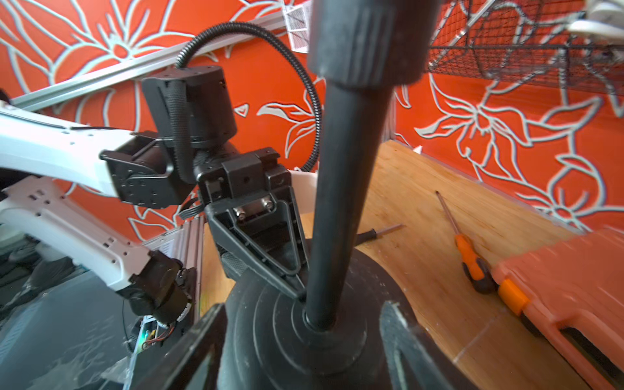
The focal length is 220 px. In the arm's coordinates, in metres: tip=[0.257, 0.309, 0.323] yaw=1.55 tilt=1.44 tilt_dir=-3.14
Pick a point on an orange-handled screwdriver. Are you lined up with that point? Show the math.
Orange-handled screwdriver: pixel (469, 250)
Spot straight below the gripper: (318, 344)
Gap right in the image ≈ 0.245 m
Gap up in the image ≈ 0.222 m
Image right, in the arm's axes = (cos(yaw), sin(yaw)) = (cos(1.55), sin(1.55)) = (0.021, 1.000)
Image up, in the arm's axes = (-sin(yaw), cos(yaw)) = (-1.000, 0.021)
Move = gap right · image right + gap up · image up = 0.245 · (0.021, 1.000) + 0.222 · (-1.000, 0.021) = (-0.217, 0.250) m
Target = tip + move = (0.257, 0.309) + (-0.217, 0.250) = (0.040, 0.559) m
Distance to move = √((-0.217)² + 0.250²) = 0.331 m
Lined up (within 0.02 m)? 0.331 ≥ 0.02, so no
